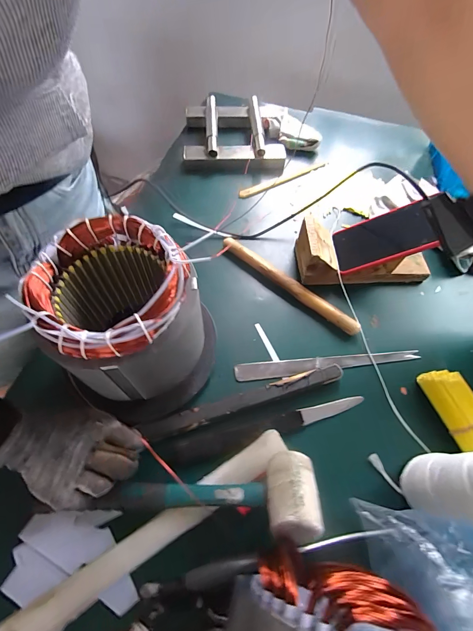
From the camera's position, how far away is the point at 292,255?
0.52 metres

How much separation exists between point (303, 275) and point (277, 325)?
0.295 feet

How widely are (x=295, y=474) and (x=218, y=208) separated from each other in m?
0.49

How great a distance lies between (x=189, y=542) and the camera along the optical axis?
0.31 metres

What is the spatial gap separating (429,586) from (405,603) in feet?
0.25

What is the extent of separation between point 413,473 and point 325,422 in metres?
0.11

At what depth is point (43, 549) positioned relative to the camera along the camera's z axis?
11.92 inches

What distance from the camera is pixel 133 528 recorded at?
31.6cm

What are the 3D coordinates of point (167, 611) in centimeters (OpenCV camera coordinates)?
(-6.5, 27.6, 28.5)

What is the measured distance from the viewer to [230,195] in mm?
610

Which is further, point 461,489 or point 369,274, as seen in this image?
point 369,274

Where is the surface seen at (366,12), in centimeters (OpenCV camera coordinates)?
(10.8, -25.2, 25.5)

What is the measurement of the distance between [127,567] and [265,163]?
2.158ft

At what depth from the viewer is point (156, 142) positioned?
1.19m

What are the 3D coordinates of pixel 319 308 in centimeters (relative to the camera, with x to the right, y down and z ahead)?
(12.2, -1.1, 45.2)

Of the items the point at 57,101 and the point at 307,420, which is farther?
the point at 307,420

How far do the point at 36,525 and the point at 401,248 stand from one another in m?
0.56

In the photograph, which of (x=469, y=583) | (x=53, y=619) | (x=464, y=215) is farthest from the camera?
(x=464, y=215)

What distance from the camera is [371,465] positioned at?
1.199 ft

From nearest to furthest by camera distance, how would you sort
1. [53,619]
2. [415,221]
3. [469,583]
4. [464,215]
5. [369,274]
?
[469,583]
[53,619]
[464,215]
[415,221]
[369,274]

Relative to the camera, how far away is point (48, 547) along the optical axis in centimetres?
30.4

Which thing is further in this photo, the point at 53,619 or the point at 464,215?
the point at 464,215

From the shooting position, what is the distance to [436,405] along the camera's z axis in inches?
15.21
